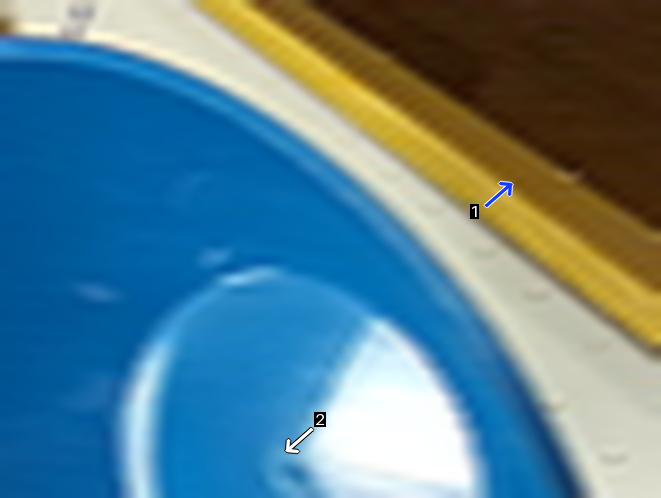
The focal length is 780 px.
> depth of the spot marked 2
7.1 inches
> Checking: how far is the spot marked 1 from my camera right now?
9.8 inches
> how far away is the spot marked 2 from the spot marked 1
4.7 inches
